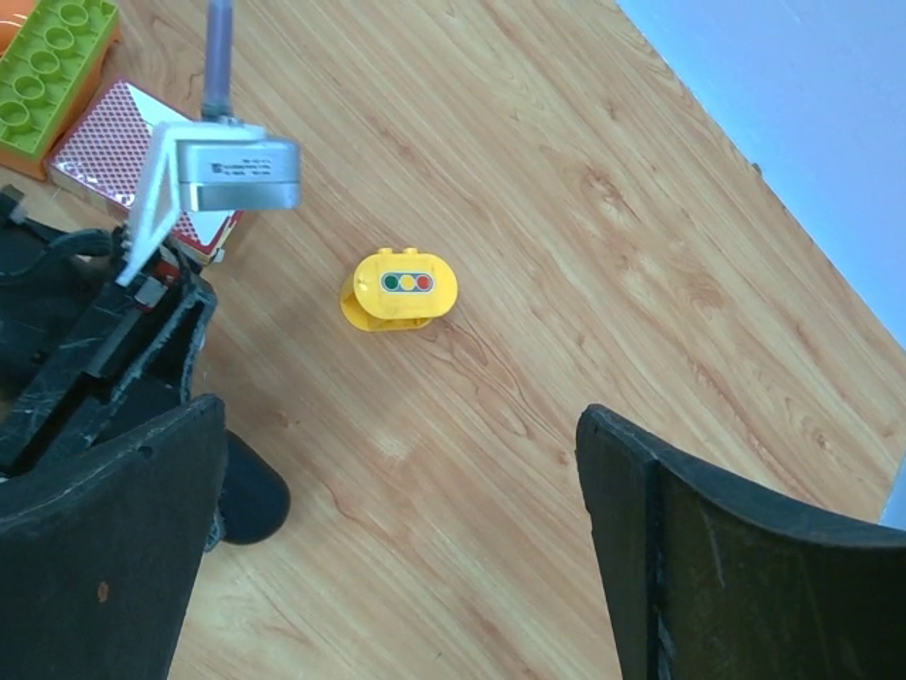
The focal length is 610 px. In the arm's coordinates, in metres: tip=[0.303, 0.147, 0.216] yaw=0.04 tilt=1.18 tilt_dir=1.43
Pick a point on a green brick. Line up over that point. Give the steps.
Green brick: pixel (27, 95)
Going straight down, the gripper lands at: (269, 459)
Error right in the picture ≈ -0.132 m
Error up in the picture ≈ 0.170 m
Picture right, in the arm's axes = (cos(yaw), sin(yaw)) = (cos(0.04), sin(0.04)) = (0.999, 0.040)
Picture up, in the arm's axes = (-sin(yaw), cos(yaw)) = (-0.040, 0.999)
Move = error right × picture right + error up × picture up = -0.132 × (0.999, 0.040) + 0.170 × (-0.040, 0.999) = (-0.139, 0.165) m
Target = tip + move = (0.303, 0.147) + (-0.139, 0.165) = (0.164, 0.312) m
Distance to move = √((-0.139)² + 0.165²) = 0.216 m
Lined up before moving (within 0.02 m)? 0.216 ≥ 0.02, so no
